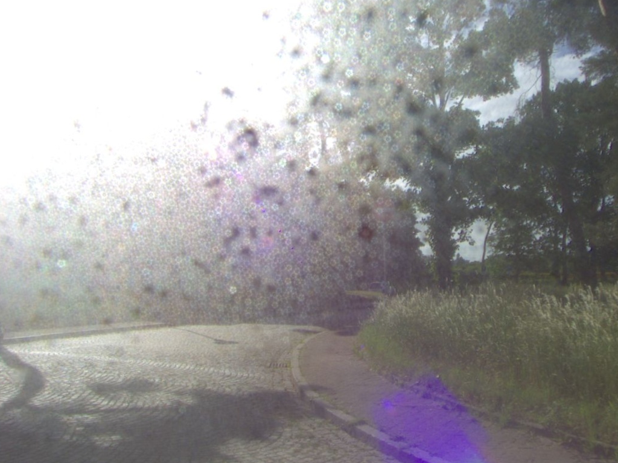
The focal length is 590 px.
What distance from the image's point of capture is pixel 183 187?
43.9m

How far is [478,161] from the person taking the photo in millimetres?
16529

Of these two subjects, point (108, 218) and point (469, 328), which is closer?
point (469, 328)

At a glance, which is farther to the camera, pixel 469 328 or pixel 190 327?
pixel 190 327

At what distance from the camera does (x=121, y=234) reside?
39932 millimetres

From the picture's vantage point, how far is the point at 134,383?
29.6 ft

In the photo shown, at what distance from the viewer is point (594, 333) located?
650 centimetres

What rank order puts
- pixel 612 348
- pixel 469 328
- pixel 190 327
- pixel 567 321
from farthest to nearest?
pixel 190 327 > pixel 469 328 > pixel 567 321 > pixel 612 348

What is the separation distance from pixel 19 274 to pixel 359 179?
33967mm

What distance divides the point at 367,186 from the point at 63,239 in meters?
29.2

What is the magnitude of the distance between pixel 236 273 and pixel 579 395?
43806 mm

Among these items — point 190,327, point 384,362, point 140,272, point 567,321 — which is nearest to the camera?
point 567,321

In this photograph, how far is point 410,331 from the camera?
9.62 metres

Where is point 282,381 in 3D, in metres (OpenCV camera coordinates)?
(-0.44, 2.33, 9.40)

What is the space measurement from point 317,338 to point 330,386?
708 centimetres

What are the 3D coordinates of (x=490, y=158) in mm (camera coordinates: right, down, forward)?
(4967, -1895, 16367)

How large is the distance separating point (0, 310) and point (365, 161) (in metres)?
12.3

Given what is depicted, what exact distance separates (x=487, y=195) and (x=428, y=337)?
10738 mm

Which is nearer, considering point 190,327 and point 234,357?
point 234,357

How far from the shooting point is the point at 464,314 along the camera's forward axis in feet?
32.7

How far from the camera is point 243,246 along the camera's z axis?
4959 centimetres

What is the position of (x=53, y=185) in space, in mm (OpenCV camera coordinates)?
(-18548, -3135, 43770)

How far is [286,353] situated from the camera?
42.7 feet
